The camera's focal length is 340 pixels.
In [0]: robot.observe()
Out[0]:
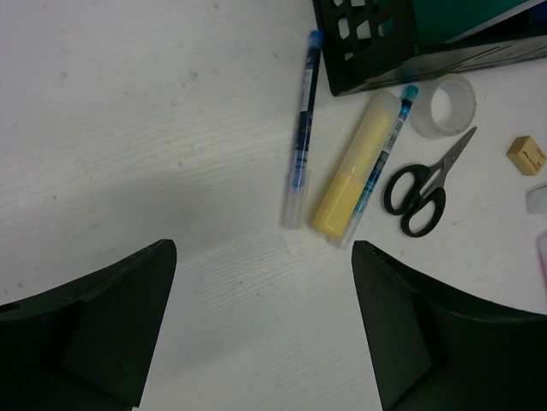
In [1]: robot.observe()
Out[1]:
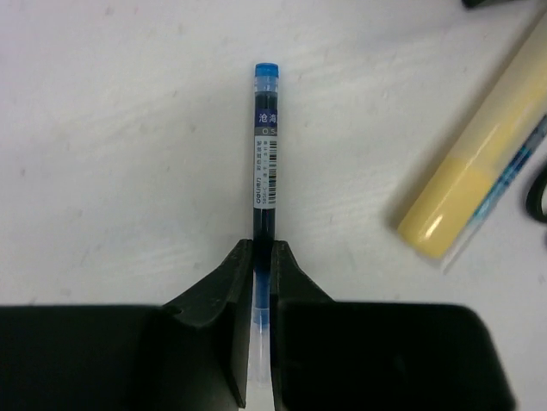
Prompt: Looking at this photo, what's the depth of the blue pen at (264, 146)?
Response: ~13.7 centimeters

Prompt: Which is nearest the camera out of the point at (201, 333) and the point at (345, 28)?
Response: The point at (201, 333)

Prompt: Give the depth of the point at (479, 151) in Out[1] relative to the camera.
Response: ~13.5 centimeters

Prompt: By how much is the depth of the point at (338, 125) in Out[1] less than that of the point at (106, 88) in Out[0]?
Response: 5.9 centimeters

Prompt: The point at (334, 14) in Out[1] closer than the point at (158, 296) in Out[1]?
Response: Yes

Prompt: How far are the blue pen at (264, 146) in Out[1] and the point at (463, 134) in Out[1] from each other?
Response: ~8.3 centimeters

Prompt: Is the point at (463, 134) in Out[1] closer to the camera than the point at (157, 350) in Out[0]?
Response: Yes

